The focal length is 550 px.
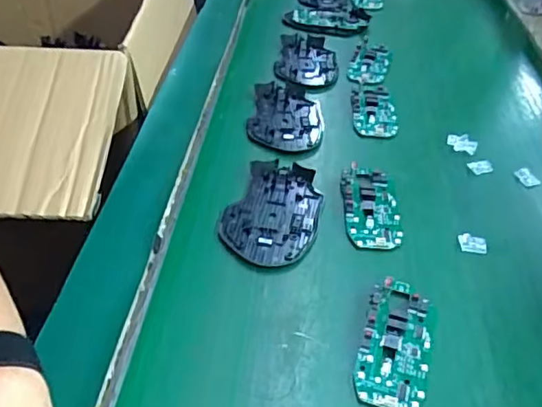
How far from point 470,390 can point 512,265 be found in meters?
0.13

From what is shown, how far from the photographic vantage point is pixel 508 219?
1.516 feet

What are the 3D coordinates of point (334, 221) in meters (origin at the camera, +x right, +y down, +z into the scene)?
(0.052, 0.014, 0.446)

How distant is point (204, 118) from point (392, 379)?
306 mm

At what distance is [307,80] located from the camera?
593 mm

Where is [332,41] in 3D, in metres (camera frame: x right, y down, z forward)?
(0.074, -0.193, 0.649)

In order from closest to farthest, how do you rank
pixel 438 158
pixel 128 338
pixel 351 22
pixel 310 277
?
pixel 128 338
pixel 310 277
pixel 438 158
pixel 351 22

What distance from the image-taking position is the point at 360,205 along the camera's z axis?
45.3cm

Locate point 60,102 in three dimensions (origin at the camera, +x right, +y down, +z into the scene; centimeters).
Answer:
(-17.1, -8.3, 45.2)

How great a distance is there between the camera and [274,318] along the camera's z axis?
1.236 feet

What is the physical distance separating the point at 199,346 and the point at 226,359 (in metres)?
0.02

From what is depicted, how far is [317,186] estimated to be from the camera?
0.47 meters

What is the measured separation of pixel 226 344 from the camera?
1.189 feet

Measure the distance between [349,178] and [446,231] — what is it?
9.2 centimetres

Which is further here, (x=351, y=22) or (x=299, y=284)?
(x=351, y=22)

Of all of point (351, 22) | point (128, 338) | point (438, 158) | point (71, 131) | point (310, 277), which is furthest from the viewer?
point (351, 22)

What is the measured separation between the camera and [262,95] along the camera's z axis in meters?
0.56

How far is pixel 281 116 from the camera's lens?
53.9cm

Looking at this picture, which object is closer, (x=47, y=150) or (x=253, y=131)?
(x=47, y=150)

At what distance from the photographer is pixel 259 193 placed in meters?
0.46

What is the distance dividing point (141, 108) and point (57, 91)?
94 mm

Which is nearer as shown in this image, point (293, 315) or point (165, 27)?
point (293, 315)

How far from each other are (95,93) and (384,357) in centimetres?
30.4
